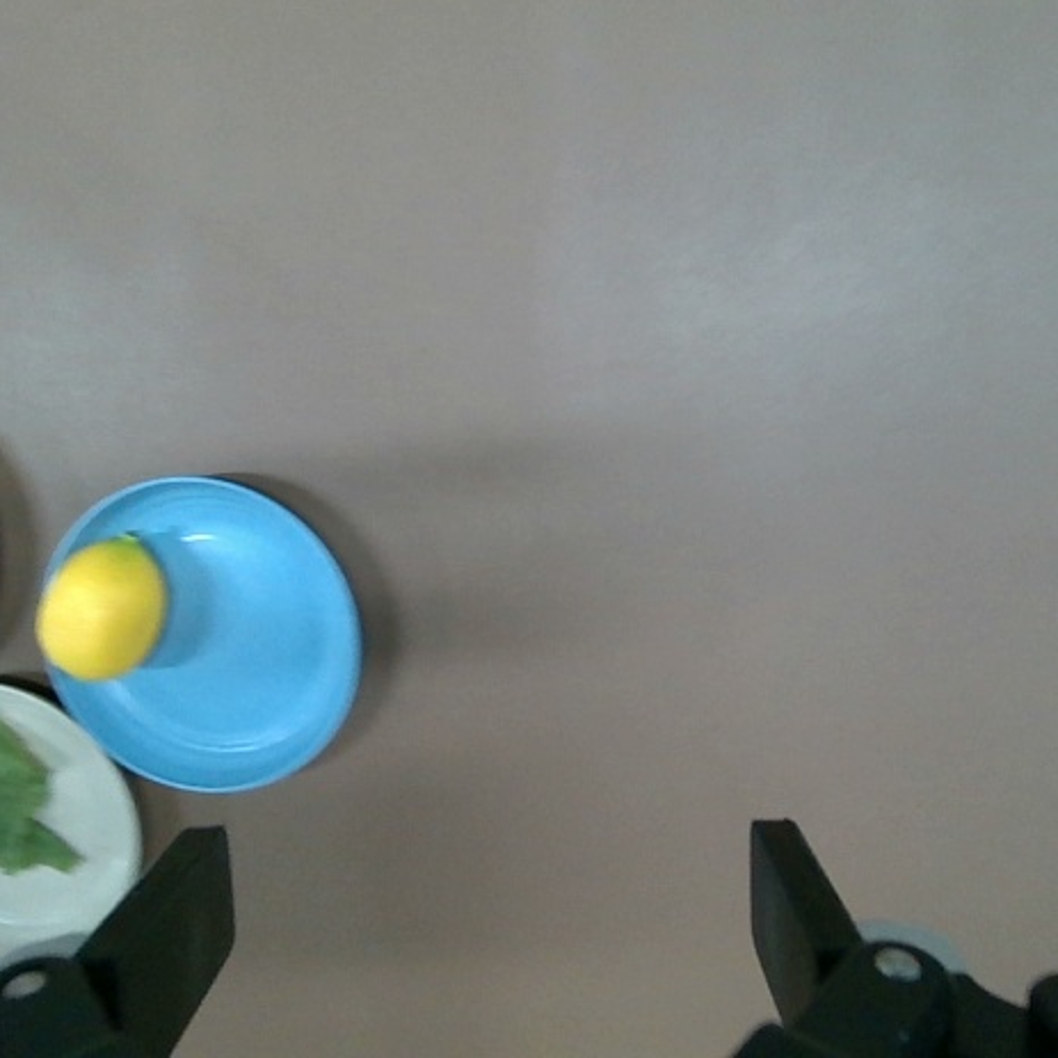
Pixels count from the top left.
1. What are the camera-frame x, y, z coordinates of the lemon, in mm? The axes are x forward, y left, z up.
(497, 254, -55)
